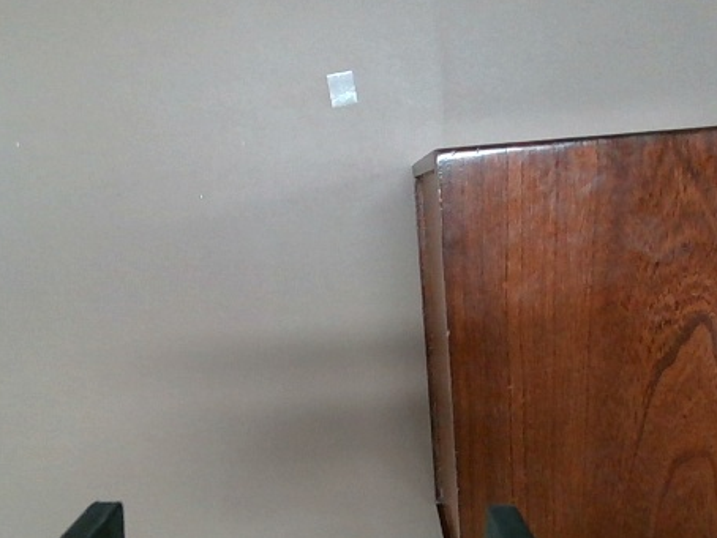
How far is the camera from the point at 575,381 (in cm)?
38.3

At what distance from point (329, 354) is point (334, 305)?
0.049 metres

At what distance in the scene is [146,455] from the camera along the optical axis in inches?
24.00

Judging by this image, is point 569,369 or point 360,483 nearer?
point 569,369

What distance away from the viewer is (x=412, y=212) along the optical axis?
1.895ft

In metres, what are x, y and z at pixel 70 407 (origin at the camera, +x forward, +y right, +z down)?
(0.605, -0.291, 0.140)

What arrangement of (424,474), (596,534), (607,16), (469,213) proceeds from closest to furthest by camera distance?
(469,213)
(596,534)
(607,16)
(424,474)

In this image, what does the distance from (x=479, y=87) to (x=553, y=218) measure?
236 mm

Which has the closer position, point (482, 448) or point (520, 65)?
point (482, 448)

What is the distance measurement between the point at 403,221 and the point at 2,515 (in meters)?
0.515

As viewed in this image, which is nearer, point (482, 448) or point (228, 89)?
point (482, 448)

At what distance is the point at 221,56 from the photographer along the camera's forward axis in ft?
1.846

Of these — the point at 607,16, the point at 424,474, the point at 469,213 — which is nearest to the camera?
the point at 469,213

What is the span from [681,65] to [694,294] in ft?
0.933

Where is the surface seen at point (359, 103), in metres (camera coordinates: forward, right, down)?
(0.567, 0.000, -0.152)

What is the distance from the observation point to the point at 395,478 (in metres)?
0.609

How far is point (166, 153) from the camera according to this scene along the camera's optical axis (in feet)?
1.882

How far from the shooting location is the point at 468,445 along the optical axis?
388mm

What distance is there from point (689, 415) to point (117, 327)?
0.493 metres

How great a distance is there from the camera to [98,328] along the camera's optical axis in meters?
0.595

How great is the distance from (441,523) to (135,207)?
0.426 meters

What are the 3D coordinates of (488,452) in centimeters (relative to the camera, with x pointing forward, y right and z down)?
(38.8, 8.3, 11.7)

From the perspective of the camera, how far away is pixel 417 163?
0.531 metres
